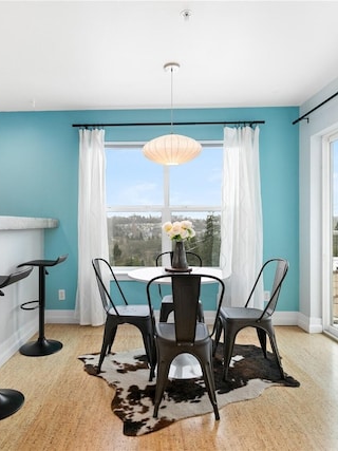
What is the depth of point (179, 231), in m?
2.55
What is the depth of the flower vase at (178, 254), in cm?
263.7
